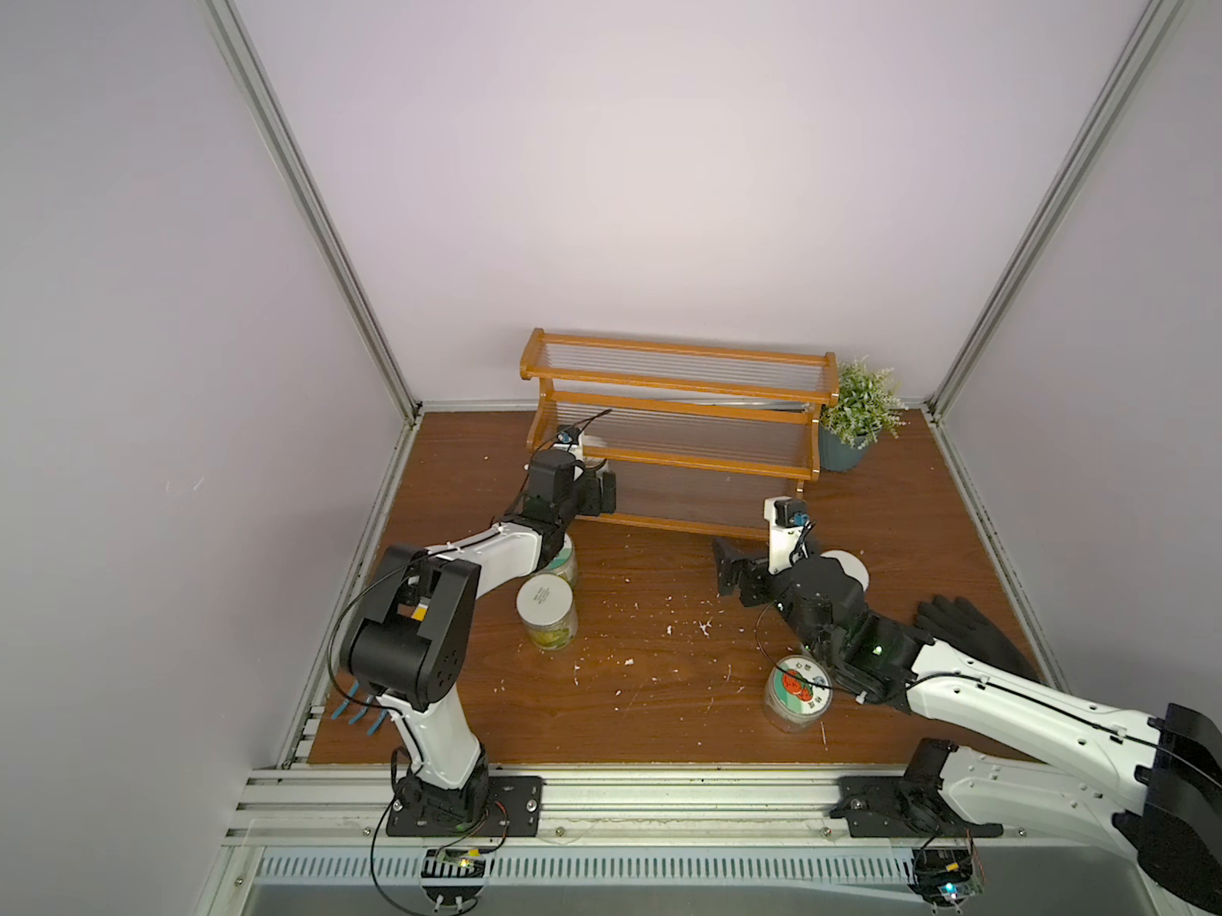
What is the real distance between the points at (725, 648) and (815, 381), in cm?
46.0
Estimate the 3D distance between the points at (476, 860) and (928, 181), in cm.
152.5
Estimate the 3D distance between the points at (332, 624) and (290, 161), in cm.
75.1
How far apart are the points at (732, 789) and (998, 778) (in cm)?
33.5
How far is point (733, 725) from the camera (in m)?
0.820
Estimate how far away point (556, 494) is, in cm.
76.8
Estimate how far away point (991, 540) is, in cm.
106.7
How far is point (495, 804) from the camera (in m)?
0.749
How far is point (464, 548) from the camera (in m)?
0.585
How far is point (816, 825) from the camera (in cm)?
73.9
